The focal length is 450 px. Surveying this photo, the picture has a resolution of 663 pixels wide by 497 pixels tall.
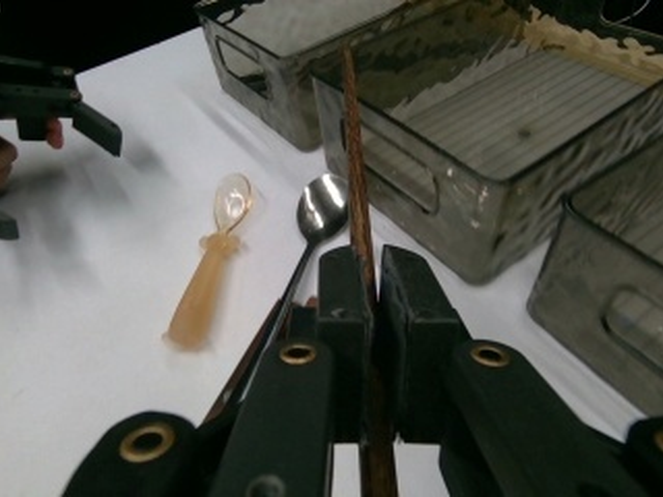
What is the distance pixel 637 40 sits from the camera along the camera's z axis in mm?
351

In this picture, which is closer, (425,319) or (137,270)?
(425,319)

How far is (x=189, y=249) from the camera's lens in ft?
0.973

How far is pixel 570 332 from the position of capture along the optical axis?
0.209 meters

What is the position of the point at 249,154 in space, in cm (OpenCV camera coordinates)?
(-6.5, -7.5, 35.8)

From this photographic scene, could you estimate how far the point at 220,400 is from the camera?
21.2 centimetres

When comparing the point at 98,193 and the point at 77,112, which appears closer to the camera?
the point at 77,112

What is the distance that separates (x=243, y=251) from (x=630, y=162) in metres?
0.211

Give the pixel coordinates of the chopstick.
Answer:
(357, 156)

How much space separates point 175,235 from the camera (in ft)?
1.009

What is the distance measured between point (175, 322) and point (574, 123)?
30.7cm

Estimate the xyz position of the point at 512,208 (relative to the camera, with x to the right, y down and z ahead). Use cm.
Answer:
(8.4, -1.9, 20.9)

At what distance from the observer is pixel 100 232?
31.9 cm

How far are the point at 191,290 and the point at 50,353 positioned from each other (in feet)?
0.297

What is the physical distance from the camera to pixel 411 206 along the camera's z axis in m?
0.258

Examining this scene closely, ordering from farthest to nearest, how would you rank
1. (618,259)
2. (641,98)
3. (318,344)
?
(641,98)
(618,259)
(318,344)

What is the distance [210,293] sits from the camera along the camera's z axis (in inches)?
10.15

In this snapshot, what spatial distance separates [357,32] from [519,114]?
0.140 metres
